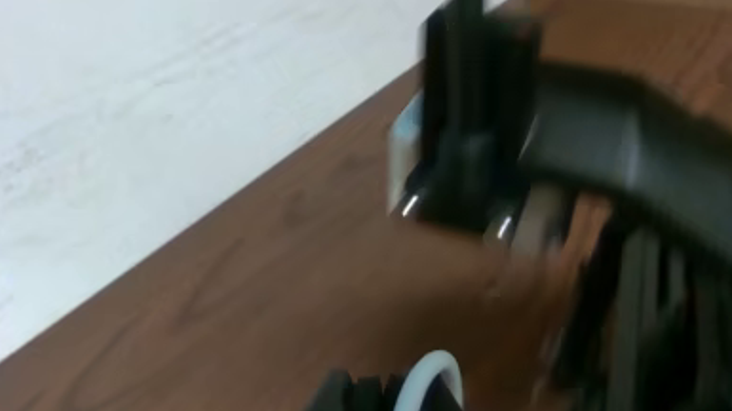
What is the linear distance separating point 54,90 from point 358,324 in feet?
0.993

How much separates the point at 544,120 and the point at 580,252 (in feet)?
1.233

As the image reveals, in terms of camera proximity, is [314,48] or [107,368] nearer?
[107,368]

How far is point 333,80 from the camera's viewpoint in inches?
27.53

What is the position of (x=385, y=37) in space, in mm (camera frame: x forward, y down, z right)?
(736, -203, 23)

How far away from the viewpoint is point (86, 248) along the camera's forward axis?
0.550 metres

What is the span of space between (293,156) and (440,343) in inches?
12.37

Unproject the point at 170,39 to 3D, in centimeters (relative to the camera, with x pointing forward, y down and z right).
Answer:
(54.7, -14.8, -17.4)

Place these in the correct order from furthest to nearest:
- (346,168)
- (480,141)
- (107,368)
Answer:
1. (346,168)
2. (107,368)
3. (480,141)

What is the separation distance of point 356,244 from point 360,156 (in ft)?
0.457

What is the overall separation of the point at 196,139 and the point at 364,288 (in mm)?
228

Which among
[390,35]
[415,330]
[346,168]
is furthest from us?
[390,35]

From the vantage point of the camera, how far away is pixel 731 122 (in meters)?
0.560

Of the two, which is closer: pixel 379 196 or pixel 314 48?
pixel 379 196

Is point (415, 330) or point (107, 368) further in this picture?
point (107, 368)

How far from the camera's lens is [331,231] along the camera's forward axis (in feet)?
1.857

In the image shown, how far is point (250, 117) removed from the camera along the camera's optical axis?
0.632 m

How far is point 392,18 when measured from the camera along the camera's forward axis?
2.419 ft

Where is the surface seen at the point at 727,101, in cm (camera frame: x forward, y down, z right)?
(58.7, -10.1, 35.3)

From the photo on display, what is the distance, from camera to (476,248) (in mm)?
506

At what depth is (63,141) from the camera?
0.508 metres

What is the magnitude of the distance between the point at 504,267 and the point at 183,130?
0.320 meters

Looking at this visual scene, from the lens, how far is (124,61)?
1.720 feet
